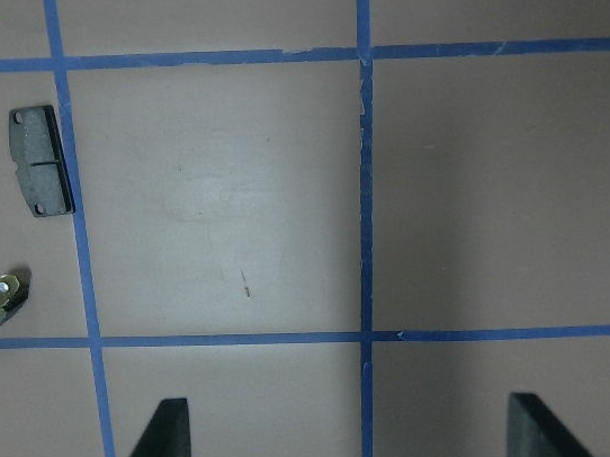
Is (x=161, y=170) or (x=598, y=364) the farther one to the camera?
(x=598, y=364)

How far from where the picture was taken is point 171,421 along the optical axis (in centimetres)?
13.1

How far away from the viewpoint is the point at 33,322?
46.5 cm

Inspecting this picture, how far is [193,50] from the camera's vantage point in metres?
0.40

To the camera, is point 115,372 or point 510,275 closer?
point 510,275

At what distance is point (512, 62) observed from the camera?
1.316 feet

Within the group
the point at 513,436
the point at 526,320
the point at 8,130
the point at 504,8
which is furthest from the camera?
the point at 526,320

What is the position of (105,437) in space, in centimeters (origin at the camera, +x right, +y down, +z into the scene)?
(-18.8, 19.6, 49.4)

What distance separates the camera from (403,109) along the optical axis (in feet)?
1.35

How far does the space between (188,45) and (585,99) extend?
0.31m

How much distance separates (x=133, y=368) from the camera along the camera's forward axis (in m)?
0.47

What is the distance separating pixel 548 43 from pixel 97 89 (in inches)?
13.91

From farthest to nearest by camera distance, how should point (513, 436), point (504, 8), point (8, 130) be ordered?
point (8, 130), point (504, 8), point (513, 436)

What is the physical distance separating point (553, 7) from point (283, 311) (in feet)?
1.06

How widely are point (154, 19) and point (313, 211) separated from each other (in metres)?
0.19

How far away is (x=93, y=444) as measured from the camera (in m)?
0.50

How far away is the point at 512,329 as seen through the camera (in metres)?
0.46

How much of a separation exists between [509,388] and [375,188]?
22.2cm

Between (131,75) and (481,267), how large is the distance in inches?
12.87

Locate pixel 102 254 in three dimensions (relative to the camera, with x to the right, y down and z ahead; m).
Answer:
(-0.173, 0.023, 0.448)

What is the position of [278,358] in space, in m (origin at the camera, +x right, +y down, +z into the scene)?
(-0.024, 0.116, 0.470)

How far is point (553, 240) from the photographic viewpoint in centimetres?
43.7

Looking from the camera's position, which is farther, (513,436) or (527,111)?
(527,111)
